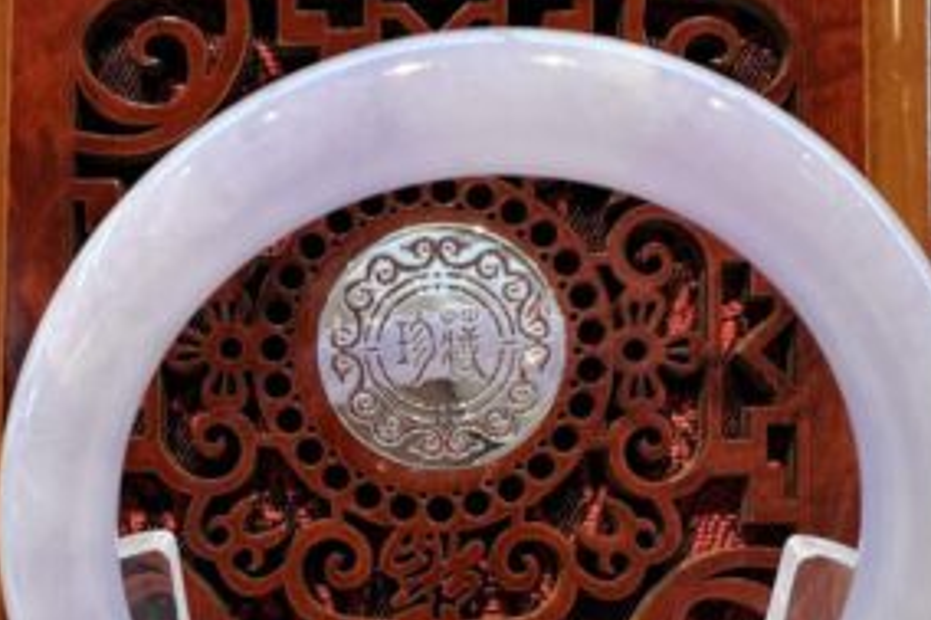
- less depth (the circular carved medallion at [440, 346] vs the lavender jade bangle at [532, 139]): lavender jade bangle
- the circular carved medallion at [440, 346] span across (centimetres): 2
